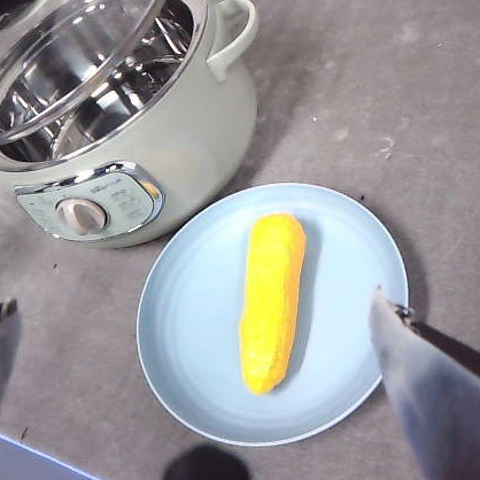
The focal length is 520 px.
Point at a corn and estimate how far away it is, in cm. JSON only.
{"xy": [272, 299], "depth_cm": 35.0}
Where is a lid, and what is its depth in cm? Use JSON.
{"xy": [64, 32], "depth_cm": 50.1}
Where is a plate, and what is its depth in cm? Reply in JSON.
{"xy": [190, 285], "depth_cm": 42.1}
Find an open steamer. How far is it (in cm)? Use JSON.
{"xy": [168, 146], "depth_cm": 39.1}
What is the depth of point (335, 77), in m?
0.498
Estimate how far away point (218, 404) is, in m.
0.352
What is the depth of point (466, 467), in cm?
9.5
